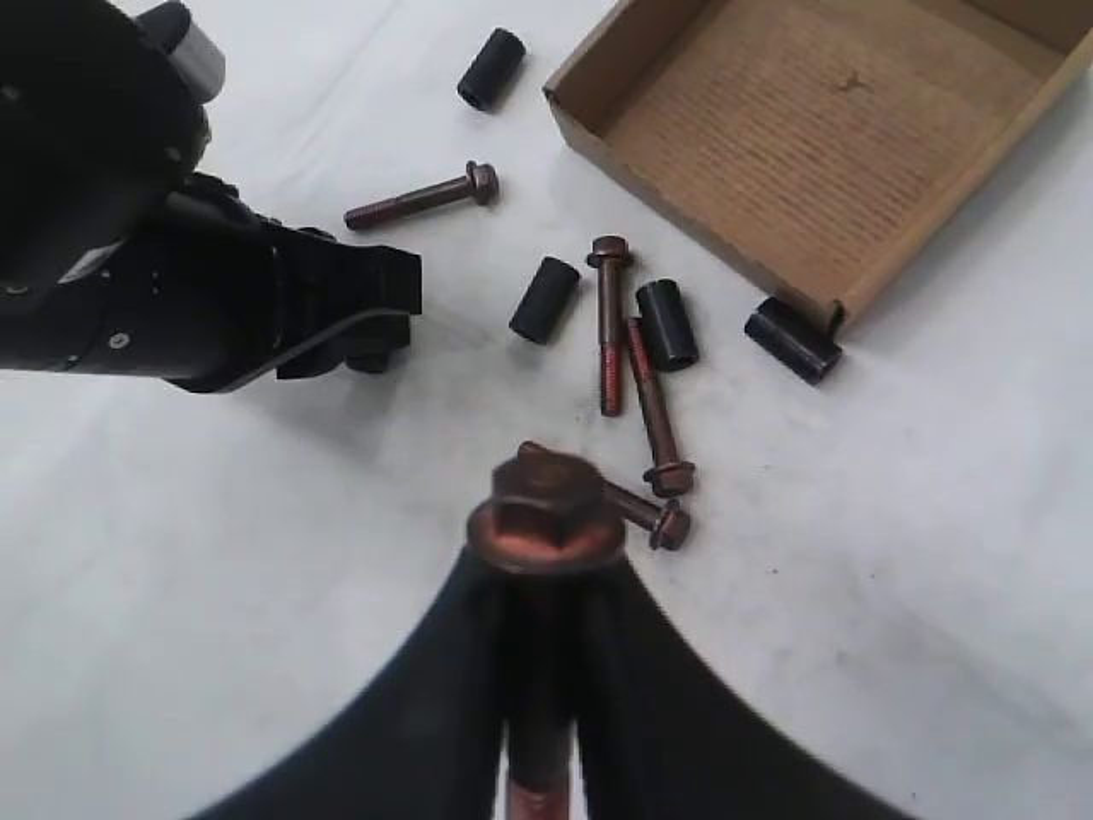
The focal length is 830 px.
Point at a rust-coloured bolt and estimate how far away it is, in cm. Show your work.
Location: (608, 257)
Edges: (610, 236), (610, 415)
Apparent span = 415 - 236 = 179 px
Real span ≈ 7.5 cm
Depth = focal length · real span / apparent span = 830 · 7.5 / 179 = 34.8 cm
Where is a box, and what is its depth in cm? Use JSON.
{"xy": [810, 135], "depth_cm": 35.1}
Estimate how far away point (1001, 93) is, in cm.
33.6
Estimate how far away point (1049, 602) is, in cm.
28.6
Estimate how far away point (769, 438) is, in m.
0.324
